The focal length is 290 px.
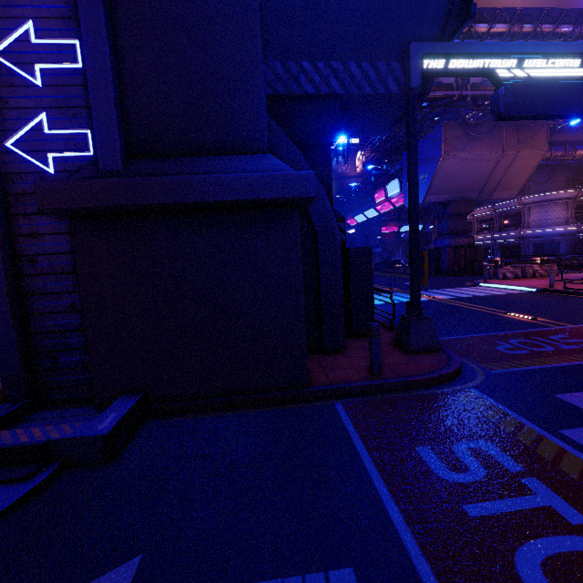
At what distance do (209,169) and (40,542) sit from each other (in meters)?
5.26

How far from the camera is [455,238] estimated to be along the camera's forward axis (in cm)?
3011

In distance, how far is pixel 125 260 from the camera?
16.6 feet

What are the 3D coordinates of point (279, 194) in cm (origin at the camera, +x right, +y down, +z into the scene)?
(-21, -164, 492)

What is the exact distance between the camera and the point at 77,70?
5.04 meters

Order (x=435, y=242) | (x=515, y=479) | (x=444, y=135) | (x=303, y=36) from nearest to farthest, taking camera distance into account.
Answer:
(x=515, y=479), (x=303, y=36), (x=444, y=135), (x=435, y=242)

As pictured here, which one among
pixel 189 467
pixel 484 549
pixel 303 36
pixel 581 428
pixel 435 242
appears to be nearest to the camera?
pixel 484 549

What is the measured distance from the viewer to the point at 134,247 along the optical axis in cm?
505

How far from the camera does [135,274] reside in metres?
5.10

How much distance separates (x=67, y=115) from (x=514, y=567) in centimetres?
830

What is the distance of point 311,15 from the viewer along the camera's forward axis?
23.5 feet

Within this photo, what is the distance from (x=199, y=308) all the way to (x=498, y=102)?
8.45 metres

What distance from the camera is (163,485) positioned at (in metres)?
3.56

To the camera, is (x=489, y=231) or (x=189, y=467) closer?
(x=189, y=467)

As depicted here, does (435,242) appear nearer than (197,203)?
No

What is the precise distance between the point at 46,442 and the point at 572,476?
6.53 meters

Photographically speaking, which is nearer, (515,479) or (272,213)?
(515,479)

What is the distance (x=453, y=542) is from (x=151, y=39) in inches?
322

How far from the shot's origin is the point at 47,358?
544 centimetres

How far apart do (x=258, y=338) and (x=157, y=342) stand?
1.81m

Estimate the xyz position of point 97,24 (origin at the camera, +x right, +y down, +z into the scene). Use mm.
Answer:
(-3183, -4396, 4793)

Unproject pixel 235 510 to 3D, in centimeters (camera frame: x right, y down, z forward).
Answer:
(-60, 236, 314)

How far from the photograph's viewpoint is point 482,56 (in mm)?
6914
